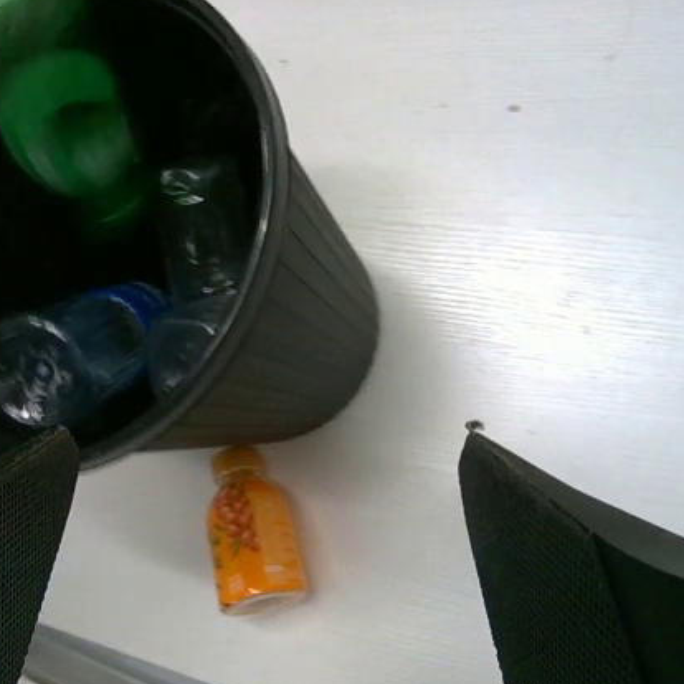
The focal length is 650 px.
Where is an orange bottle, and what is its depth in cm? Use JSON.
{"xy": [255, 532], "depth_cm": 45.0}
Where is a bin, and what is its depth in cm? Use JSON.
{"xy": [293, 331], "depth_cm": 32.1}
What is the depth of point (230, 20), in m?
0.596
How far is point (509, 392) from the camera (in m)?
0.460
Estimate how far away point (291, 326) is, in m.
0.316
